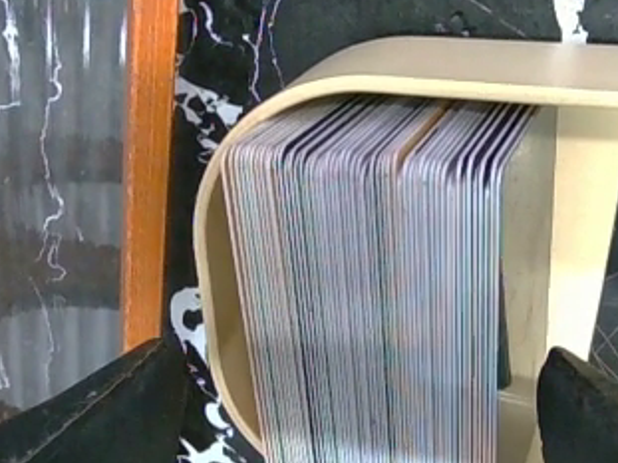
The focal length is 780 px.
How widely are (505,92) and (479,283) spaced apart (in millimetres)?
31

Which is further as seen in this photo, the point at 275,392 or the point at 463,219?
the point at 275,392

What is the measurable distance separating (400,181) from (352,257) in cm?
1.7

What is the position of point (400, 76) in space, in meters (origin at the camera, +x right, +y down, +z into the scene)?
(0.016, -0.026, 0.132)

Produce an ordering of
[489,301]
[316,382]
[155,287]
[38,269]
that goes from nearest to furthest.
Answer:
[489,301]
[316,382]
[155,287]
[38,269]

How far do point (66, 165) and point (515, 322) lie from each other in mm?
132

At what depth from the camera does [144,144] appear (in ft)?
0.561

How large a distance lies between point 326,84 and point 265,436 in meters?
0.072

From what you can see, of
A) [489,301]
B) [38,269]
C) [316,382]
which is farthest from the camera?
[38,269]

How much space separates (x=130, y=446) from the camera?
11.9cm

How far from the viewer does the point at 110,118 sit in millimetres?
205

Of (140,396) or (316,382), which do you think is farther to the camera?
(316,382)

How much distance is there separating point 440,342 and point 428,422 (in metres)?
0.018

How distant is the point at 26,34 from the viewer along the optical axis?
201mm

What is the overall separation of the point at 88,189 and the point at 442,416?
123 mm

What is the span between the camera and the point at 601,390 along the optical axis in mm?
111

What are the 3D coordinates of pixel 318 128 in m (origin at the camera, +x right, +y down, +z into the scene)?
(0.002, -0.018, 0.139)

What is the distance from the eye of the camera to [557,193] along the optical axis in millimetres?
172

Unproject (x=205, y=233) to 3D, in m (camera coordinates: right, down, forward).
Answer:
(-0.019, 0.000, 0.150)

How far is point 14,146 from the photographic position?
21.8cm

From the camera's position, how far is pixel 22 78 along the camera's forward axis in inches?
8.18

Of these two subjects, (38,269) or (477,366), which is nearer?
(477,366)

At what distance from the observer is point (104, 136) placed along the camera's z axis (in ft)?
0.683
